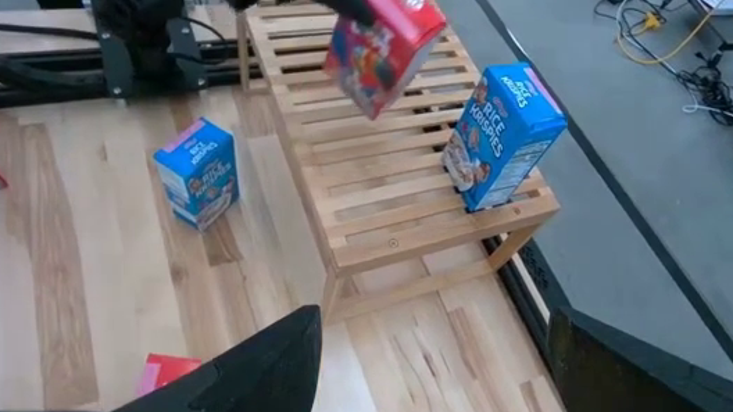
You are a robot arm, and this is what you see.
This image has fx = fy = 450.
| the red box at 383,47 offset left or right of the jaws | Left 2.0 centimeters. |
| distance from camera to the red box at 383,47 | 36.2 centimeters. |
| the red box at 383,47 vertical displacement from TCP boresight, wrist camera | Up 8.3 centimeters. |
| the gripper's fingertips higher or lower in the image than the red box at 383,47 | Lower. |
